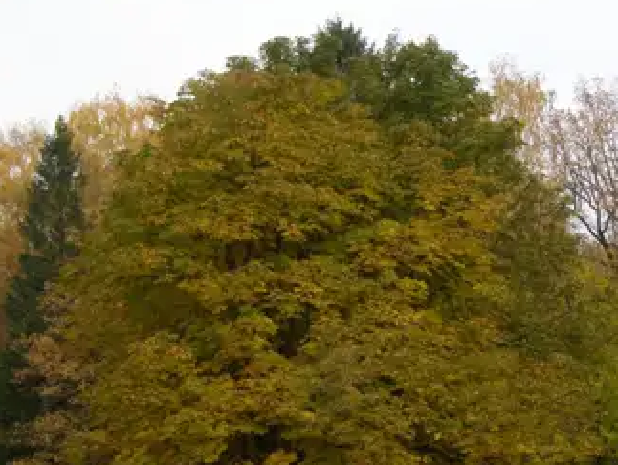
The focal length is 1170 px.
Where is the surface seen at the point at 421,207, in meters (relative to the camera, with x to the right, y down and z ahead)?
(2.63, -0.58, 27.23)

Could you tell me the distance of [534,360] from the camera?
30030mm

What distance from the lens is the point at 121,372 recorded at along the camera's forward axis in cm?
2473

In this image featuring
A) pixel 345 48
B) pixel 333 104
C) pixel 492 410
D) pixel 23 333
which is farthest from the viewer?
pixel 23 333

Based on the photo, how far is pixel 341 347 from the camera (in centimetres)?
2319

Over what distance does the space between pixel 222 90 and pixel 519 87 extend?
2437 centimetres

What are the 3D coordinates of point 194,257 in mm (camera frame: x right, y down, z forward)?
(-2500, 548, 25821)

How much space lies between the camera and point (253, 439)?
24.6 metres

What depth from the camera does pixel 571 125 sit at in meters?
47.8

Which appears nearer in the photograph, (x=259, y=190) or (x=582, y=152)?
(x=259, y=190)

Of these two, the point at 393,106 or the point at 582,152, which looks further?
the point at 582,152

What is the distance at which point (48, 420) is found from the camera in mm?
42404

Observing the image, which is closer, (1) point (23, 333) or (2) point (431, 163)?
(2) point (431, 163)

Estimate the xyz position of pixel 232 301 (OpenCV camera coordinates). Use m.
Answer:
(-1.61, 1.46, 24.84)

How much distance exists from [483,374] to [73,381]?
904 inches

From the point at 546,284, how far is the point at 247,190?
11299 millimetres

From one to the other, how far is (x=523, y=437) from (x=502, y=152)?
10.9 meters

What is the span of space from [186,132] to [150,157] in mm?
1852

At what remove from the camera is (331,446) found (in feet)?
75.9

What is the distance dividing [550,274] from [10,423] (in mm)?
24995

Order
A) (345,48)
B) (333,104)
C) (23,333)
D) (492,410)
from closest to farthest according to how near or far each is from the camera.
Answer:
(492,410) → (333,104) → (345,48) → (23,333)

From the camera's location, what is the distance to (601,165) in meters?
47.7

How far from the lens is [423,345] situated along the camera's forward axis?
78.9ft
